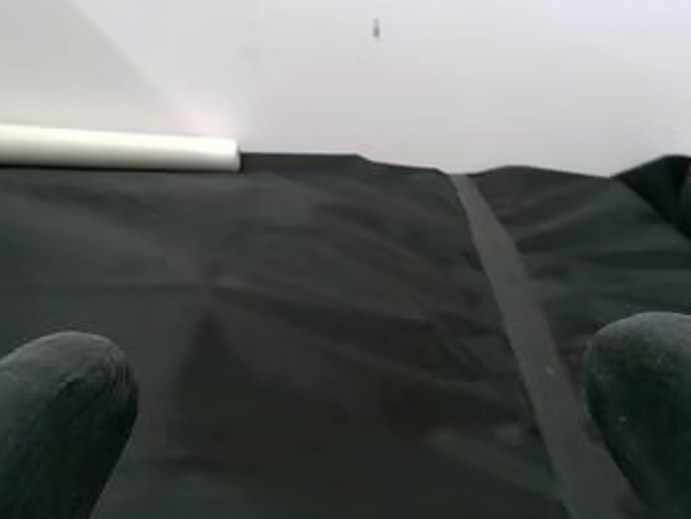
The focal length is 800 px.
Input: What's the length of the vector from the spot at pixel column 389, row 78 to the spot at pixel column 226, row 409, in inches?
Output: roughly 15.6 in
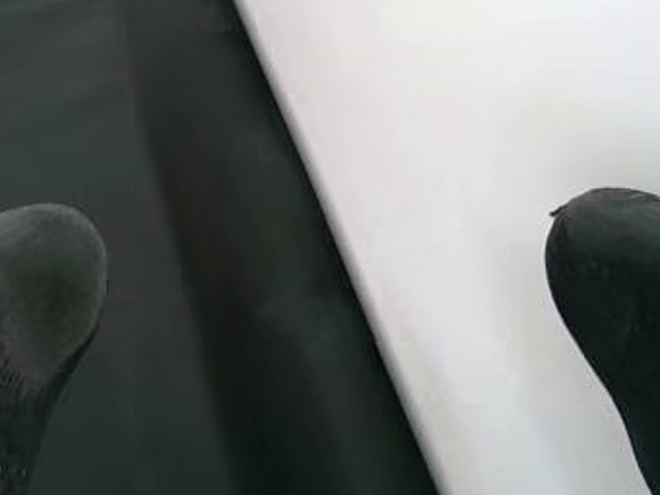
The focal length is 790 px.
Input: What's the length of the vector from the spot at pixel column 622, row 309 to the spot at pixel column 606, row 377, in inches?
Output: roughly 0.5 in
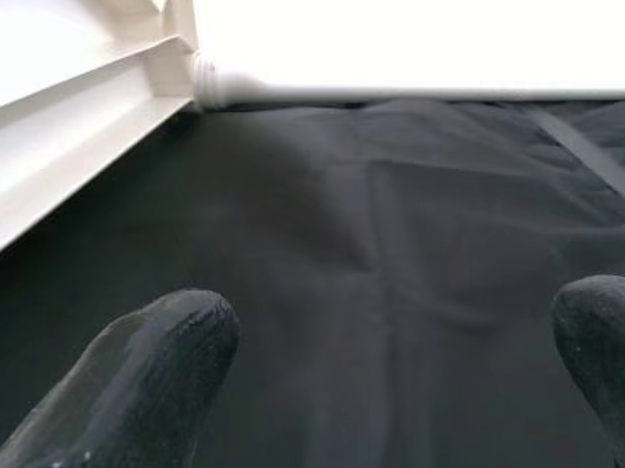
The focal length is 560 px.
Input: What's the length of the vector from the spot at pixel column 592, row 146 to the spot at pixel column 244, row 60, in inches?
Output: roughly 13.6 in
